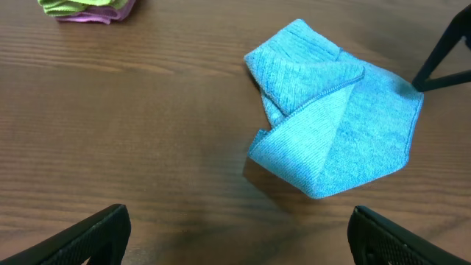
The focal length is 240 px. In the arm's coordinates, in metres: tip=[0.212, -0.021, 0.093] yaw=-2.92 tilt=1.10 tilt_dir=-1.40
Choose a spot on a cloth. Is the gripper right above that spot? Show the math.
Cloth: pixel (358, 110)
Going straight down, the gripper lands at: (221, 260)
Gap right in the image ~ 0.153 m
Gap up in the image ~ 0.157 m
Image right, in the arm's axes = (cos(yaw), sin(yaw)) = (cos(-2.92), sin(-2.92)) = (-0.976, -0.220)
Image up, in the arm's axes = (-sin(yaw), cos(yaw)) = (0.220, -0.976)
Move = gap right * image right + gap up * image up = 0.153 * (-0.976, -0.220) + 0.157 * (0.220, -0.976) = (-0.115, -0.187) m
New position = tip + move = (0.212, -0.021) + (-0.115, -0.187) = (0.097, -0.208) m
Length of the move = sqrt((-0.115)**2 + (-0.187)**2) = 0.220 m
Lined up (within 0.02 m)? 0.220 >= 0.02, so no
